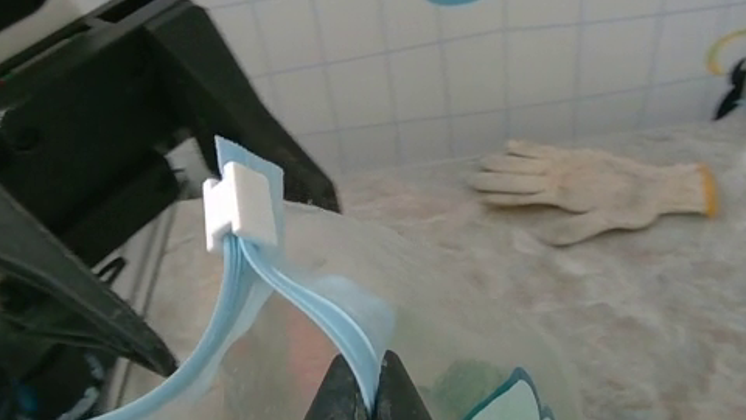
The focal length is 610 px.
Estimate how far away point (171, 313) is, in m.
0.578
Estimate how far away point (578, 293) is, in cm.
53.0
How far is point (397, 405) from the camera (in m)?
0.073
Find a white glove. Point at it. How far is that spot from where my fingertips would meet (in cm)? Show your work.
Where the fingertips would meet: pixel (367, 385), depth ≈ 9.5 cm
White glove: pixel (616, 193), depth ≈ 60.4 cm
Forward = object depth - fingertip depth = 60.4 - 9.5 = 50.9 cm
Right of the fingertips ≈ 25.9 cm
Down from the fingertips ≈ -0.4 cm
Distance = √(forward² + right² + down²) = √(50.9² + 25.9² + (-0.4)²) = 57.1 cm
